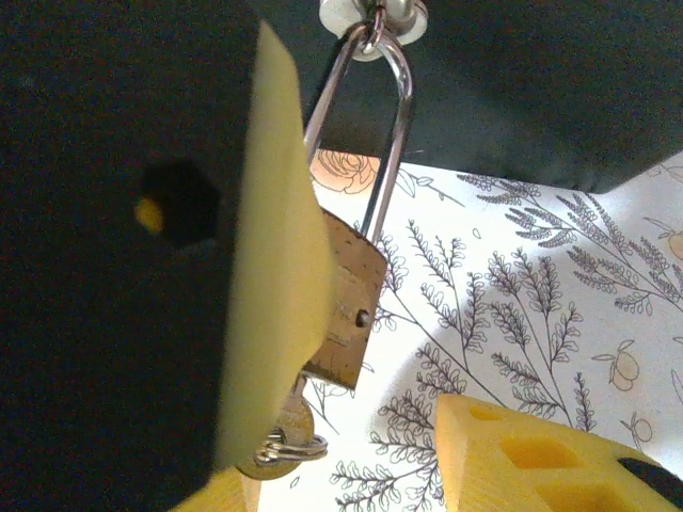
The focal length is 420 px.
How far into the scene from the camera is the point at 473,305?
0.445 feet

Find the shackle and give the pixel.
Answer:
(394,140)

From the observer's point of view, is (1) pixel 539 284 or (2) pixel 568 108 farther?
(1) pixel 539 284

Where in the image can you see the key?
(280, 440)

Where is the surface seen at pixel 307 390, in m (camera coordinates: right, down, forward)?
(-0.010, 0.038, 0.116)

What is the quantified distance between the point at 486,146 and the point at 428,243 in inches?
1.47

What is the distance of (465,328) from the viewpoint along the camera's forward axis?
13.2cm

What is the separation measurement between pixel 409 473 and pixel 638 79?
4.88 inches

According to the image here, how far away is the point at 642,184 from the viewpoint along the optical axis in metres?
0.171

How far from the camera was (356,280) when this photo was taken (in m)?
0.073

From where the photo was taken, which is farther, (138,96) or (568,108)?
(568,108)

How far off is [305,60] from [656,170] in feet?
0.523

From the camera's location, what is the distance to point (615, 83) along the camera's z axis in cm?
11.2

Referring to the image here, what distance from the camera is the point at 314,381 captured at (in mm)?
117

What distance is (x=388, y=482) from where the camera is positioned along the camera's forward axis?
113 millimetres

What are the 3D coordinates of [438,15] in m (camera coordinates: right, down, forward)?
(0.021, -0.054, 0.093)

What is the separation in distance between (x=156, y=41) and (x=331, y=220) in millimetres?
48

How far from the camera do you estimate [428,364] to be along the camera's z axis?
0.126 metres

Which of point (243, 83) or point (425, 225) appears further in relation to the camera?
point (425, 225)
